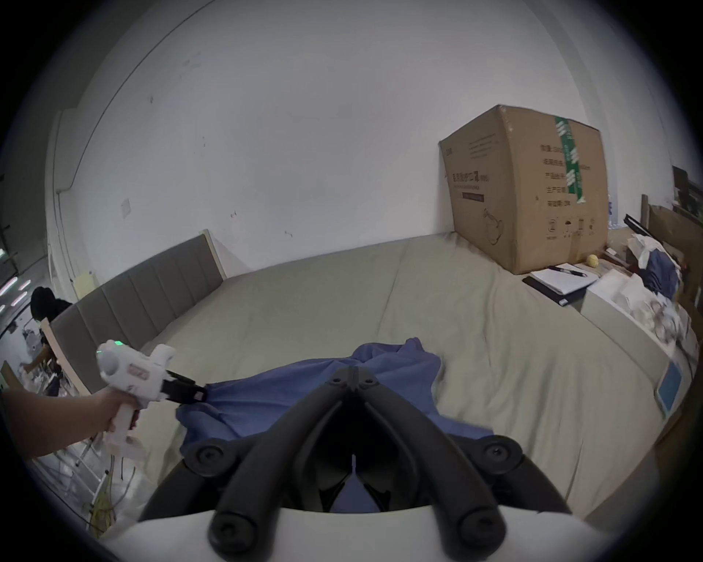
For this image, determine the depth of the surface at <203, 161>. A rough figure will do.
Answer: approx. 99 cm
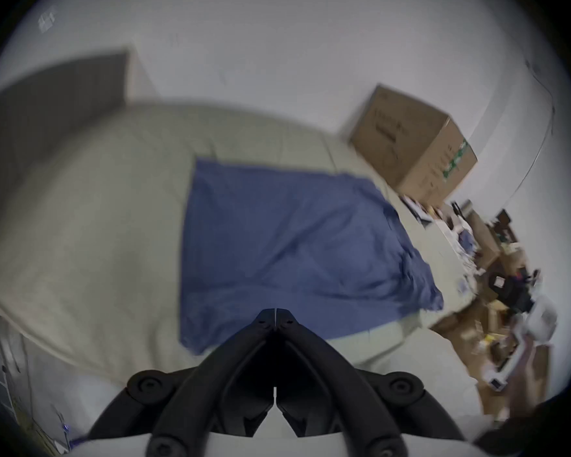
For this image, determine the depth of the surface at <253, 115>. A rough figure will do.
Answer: approx. 81 cm
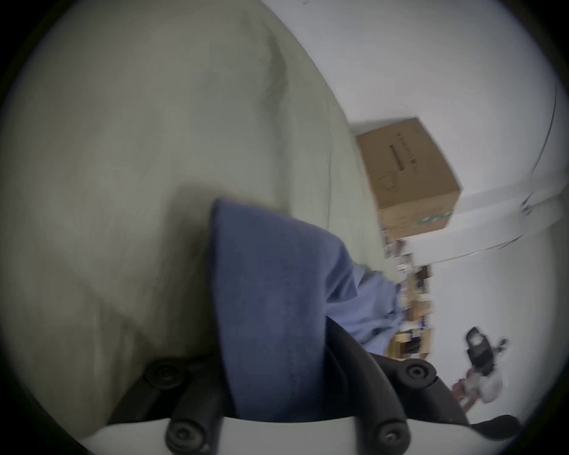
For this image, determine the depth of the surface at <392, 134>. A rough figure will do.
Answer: approx. 88 cm
